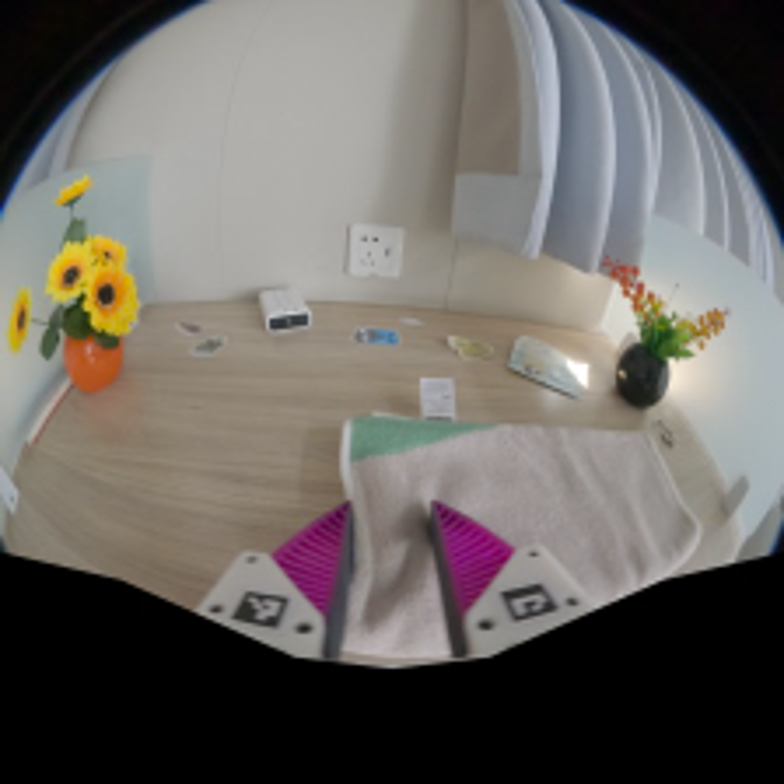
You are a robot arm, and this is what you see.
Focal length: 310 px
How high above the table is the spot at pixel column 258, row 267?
About 6.1 cm.
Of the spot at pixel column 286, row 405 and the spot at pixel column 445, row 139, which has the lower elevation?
The spot at pixel column 286, row 405.
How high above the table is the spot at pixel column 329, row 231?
About 12.4 cm.
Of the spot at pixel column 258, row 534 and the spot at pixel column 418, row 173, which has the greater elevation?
The spot at pixel column 418, row 173.
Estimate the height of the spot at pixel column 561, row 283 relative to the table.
About 9.5 cm.
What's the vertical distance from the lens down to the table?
About 19.3 cm.
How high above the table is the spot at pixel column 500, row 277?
About 7.9 cm.
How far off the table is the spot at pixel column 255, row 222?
About 14.3 cm.
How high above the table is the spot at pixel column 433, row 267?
About 7.5 cm.
